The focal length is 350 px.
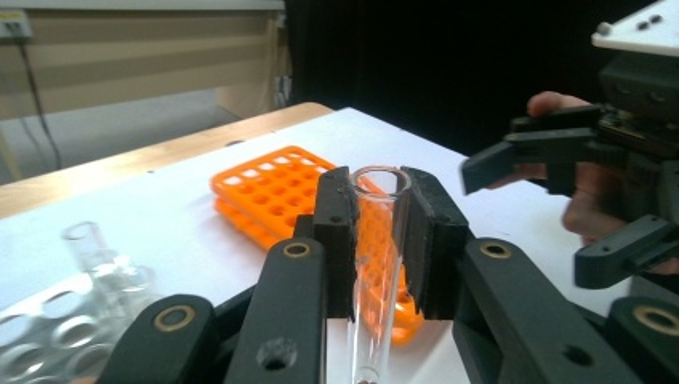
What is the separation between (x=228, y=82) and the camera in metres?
1.75

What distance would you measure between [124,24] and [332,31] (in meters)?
0.80

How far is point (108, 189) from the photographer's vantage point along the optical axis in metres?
0.40

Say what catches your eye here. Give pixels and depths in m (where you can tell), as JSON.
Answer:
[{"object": "clear glass test tube", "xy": [377, 240]}, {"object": "orange plastic rack", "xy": [265, 188], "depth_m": 0.349}]

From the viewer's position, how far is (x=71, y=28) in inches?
47.78

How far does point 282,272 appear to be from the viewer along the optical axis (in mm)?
67

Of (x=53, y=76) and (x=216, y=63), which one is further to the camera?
(x=216, y=63)

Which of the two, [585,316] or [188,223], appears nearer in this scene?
[585,316]

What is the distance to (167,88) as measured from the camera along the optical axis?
61.23 inches

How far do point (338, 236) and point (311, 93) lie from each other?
1.53m

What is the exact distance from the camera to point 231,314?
0.07 meters

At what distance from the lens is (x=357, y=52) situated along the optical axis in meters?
1.43

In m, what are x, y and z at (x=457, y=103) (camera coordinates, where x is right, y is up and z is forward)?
(0.396, 0.299, 1.167)

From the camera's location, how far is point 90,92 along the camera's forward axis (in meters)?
1.34

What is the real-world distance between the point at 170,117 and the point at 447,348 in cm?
216.5

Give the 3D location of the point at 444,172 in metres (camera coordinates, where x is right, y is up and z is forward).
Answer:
(0.156, 0.030, 0.517)

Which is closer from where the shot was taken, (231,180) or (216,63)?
(231,180)

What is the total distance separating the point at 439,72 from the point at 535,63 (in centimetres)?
30.4
